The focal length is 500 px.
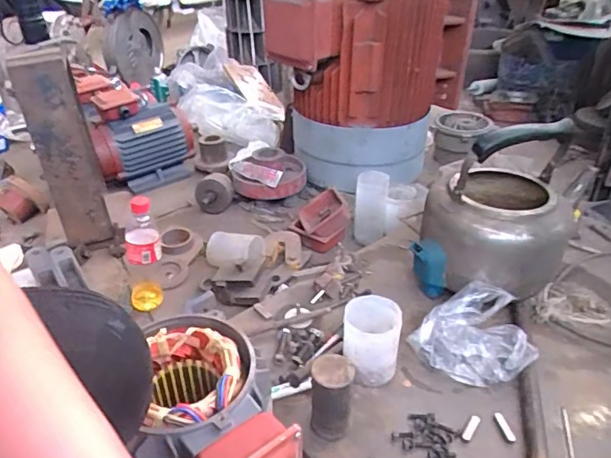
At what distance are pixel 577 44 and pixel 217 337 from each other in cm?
176.5

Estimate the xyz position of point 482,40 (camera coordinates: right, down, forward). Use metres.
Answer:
(0.877, -0.935, 2.557)

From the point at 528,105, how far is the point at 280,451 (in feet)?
5.381

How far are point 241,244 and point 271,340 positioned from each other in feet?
0.989

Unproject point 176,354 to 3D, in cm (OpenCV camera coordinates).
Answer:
(-15.4, 14.9, 58.8)

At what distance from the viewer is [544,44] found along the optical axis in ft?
5.888

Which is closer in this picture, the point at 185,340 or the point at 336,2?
the point at 185,340

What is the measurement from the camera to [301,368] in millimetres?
689

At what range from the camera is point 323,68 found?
1093 millimetres

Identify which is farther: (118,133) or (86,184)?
(118,133)

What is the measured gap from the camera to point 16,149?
154.0cm

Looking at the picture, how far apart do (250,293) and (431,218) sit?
354mm

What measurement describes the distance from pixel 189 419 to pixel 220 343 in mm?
100

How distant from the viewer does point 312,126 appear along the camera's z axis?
1.203 metres

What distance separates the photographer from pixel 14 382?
0.263 metres

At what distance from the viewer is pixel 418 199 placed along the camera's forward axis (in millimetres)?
1168

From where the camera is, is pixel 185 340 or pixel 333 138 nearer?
pixel 185 340

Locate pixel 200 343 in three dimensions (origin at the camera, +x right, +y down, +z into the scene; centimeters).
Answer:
(-12.5, 13.6, 58.6)

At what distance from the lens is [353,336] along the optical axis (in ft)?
2.131

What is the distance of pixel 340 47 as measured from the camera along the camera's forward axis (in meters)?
1.079

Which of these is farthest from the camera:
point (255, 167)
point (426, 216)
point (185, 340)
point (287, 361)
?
point (255, 167)

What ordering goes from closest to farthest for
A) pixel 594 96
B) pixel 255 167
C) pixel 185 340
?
pixel 185 340 < pixel 255 167 < pixel 594 96

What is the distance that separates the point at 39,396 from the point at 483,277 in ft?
2.139
